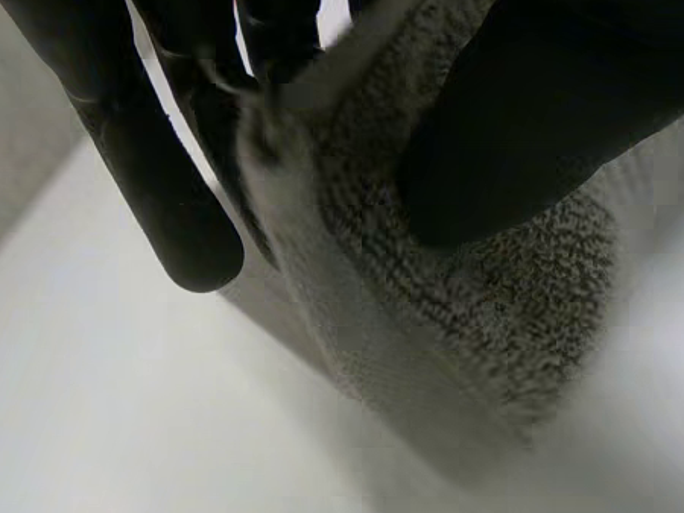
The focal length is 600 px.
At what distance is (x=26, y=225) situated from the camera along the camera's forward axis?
581 mm

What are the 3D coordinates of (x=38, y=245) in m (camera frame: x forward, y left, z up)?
(0.532, 0.266, 0.010)

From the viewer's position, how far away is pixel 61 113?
25.43 inches

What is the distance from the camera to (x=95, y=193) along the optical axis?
52.3 cm

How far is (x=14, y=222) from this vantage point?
61.0 cm

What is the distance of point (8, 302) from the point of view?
0.50m

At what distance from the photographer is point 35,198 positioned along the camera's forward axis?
609 millimetres

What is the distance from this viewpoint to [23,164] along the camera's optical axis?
639 millimetres

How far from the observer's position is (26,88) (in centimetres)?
62.1

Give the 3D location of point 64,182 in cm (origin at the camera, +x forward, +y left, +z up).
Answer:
(58.2, 26.5, 7.0)

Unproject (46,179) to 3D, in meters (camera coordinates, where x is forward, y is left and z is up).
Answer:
(0.624, 0.303, 0.078)

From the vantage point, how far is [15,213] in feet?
2.05
